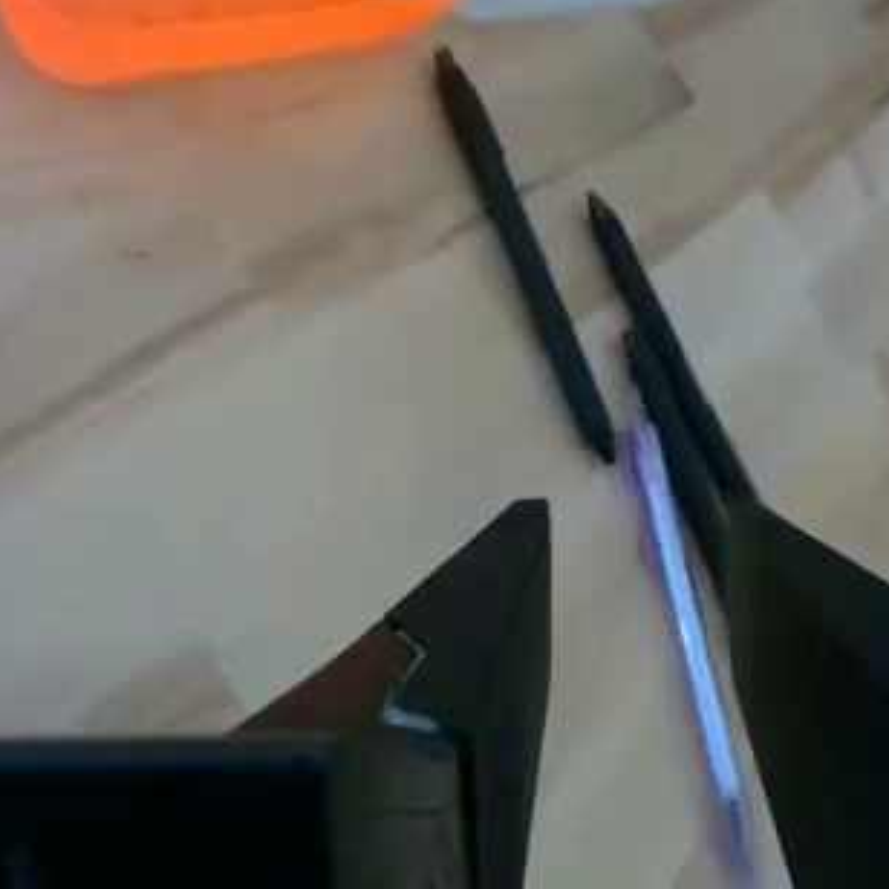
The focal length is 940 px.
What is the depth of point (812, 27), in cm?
49.2
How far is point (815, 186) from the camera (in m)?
0.43
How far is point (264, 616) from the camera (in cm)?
22.6
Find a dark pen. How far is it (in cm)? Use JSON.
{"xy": [477, 142], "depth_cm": 31.1}
